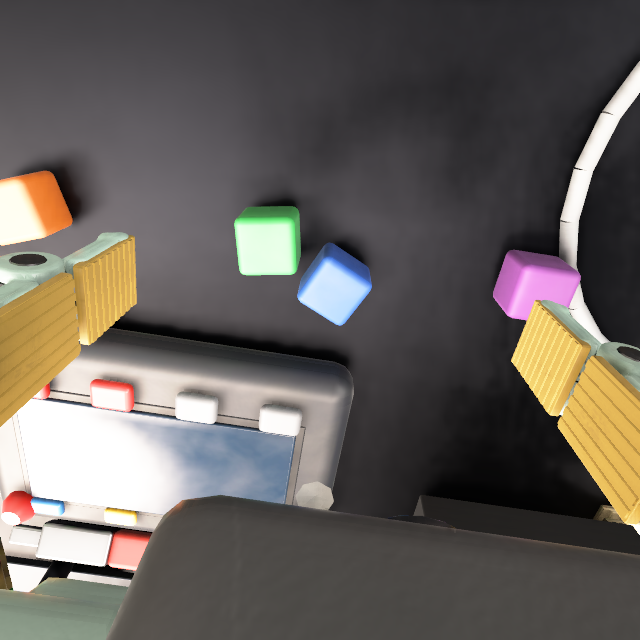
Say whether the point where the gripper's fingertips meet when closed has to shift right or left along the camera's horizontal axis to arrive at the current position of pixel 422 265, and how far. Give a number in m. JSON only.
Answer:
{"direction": "right", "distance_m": 0.071}

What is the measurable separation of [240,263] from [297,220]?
0.159 feet

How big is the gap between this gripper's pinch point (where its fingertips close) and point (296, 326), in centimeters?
16.3

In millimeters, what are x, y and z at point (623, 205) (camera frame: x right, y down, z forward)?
(210, -79, 313)

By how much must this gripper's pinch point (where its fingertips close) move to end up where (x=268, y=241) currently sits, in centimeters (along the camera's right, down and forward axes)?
(-3.9, -4.2, 8.9)

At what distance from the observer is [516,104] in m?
0.289

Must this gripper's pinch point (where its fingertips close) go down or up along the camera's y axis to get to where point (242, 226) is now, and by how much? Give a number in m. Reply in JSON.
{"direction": "up", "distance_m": 0.051}

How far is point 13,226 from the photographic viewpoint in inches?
11.71

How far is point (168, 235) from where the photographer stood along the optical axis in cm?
33.7

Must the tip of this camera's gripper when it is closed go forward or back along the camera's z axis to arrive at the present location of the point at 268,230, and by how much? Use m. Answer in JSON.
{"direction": "forward", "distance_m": 0.086}

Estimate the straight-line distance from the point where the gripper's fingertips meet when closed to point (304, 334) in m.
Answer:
0.165

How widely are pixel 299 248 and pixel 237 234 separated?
0.157 feet

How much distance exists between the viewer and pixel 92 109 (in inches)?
11.86

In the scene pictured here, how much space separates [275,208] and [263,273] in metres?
0.047

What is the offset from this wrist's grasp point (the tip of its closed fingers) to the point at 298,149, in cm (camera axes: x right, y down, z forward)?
(-2.0, -10.7, 10.2)

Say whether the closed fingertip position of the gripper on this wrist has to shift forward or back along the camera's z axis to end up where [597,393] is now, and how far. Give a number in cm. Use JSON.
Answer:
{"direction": "back", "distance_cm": 5.5}

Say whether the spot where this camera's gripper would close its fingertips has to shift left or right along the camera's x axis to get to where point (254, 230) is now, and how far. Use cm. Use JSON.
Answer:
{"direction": "left", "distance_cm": 4.7}

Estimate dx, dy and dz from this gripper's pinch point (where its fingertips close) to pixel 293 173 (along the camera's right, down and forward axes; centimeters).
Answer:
(-2.4, -9.3, 10.9)

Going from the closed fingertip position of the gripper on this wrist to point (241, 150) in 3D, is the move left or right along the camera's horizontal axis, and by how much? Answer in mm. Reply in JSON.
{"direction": "left", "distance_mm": 59}

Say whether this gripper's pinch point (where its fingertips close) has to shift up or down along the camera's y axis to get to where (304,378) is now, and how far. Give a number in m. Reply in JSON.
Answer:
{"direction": "down", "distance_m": 0.053}
